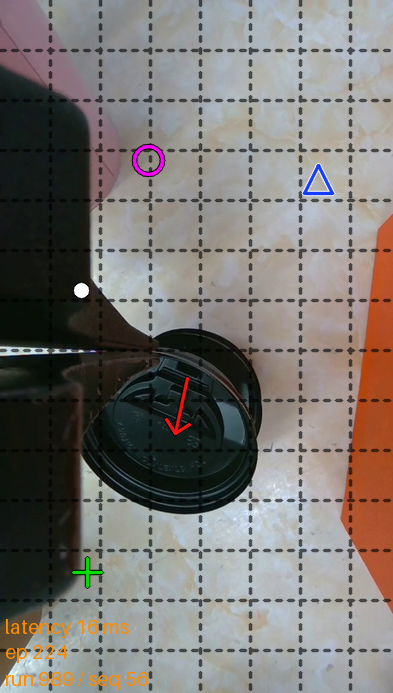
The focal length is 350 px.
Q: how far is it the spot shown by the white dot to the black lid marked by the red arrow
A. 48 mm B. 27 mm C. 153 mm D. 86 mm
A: C
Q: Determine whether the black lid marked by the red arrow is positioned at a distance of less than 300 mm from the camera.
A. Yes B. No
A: A
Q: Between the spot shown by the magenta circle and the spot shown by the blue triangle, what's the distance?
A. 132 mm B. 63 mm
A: A
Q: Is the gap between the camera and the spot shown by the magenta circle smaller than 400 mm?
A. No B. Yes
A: B
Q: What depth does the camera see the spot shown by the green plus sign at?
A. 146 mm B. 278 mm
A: B
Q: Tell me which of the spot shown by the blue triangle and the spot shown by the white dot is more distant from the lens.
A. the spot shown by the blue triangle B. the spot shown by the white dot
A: A
